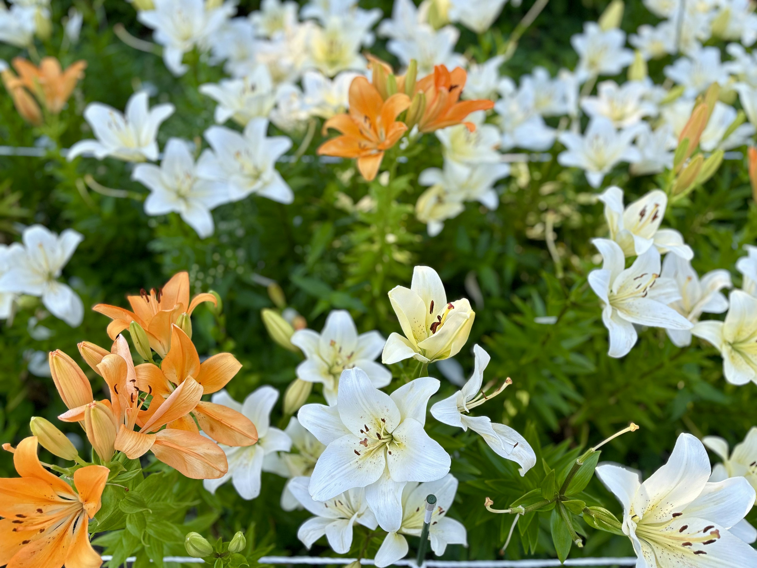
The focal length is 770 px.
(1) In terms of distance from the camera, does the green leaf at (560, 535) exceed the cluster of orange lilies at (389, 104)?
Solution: No.
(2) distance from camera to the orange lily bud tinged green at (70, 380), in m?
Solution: Roughly 0.726m.
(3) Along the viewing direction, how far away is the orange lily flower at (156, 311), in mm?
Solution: Roughly 805mm.
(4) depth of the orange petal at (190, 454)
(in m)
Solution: Roughly 0.712m.
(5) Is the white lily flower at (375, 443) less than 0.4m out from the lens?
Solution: No.
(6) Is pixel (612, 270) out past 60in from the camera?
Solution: No.
